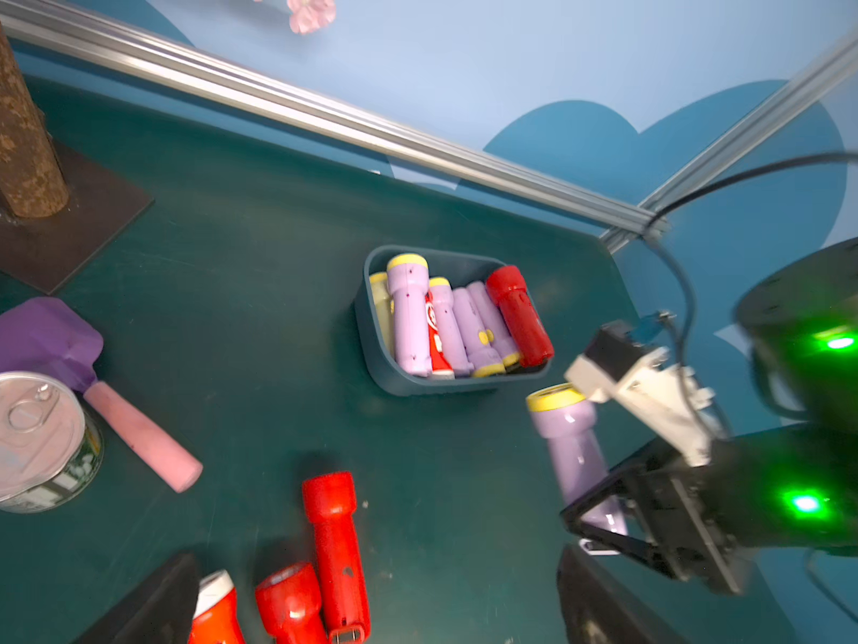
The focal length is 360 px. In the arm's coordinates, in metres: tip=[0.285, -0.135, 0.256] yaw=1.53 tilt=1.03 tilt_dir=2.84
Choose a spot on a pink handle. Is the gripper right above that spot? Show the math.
Pink handle: pixel (143, 436)
Going straight down, the gripper lands at: (256, 551)
Offset right in the picture: about -0.099 m
Offset up in the picture: about 0.072 m
Picture right, in the arm's axes = (cos(yaw), sin(yaw)) = (cos(1.53), sin(1.53)) = (0.041, 0.999)
Picture up, in the arm's axes = (-sin(yaw), cos(yaw)) = (-0.999, 0.041)
Move = offset right * picture right + offset up * picture up = -0.099 * (0.041, 0.999) + 0.072 * (-0.999, 0.041) = (-0.076, -0.096) m
New position = tip + move = (0.285, -0.135) + (-0.076, -0.096) = (0.209, -0.231) m
Distance to move = sqrt((-0.076)^2 + (-0.096)^2) = 0.122 m
Lined up (within 0.02 m)? 0.122 >= 0.02, so no
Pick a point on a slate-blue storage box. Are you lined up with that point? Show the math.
Slate-blue storage box: pixel (369, 346)
Going straight down, the gripper lands at: (256, 551)
Offset right in the picture: about 0.085 m
Offset up in the picture: about 0.181 m
Picture right, in the arm's axes = (cos(yaw), sin(yaw)) = (cos(1.53), sin(1.53)) = (0.041, 0.999)
Picture up, in the arm's axes = (-sin(yaw), cos(yaw)) = (-0.999, 0.041)
Move = offset right * picture right + offset up * picture up = 0.085 * (0.041, 0.999) + 0.181 * (-0.999, 0.041) = (-0.177, 0.092) m
New position = tip + move = (0.285, -0.135) + (-0.177, 0.092) = (0.108, -0.043) m
Distance to move = sqrt((-0.177)^2 + 0.092^2) = 0.199 m
Lined up (within 0.02 m)? 0.199 >= 0.02, so no
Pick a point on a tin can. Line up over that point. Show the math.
Tin can: pixel (2, 441)
Going straight down, the gripper lands at: (256, 551)
Offset right in the picture: about -0.166 m
Offset up in the picture: about 0.054 m
Picture right, in the arm's axes = (cos(yaw), sin(yaw)) = (cos(1.53), sin(1.53)) = (0.041, 0.999)
Picture up, in the arm's axes = (-sin(yaw), cos(yaw)) = (-0.999, 0.041)
Move = offset right * picture right + offset up * picture up = -0.166 * (0.041, 0.999) + 0.054 * (-0.999, 0.041) = (-0.061, -0.164) m
New position = tip + move = (0.285, -0.135) + (-0.061, -0.164) = (0.224, -0.299) m
Distance to move = sqrt((-0.061)^2 + (-0.164)^2) = 0.175 m
Lined up to begin with (within 0.02 m)? 0.175 >= 0.02, so no
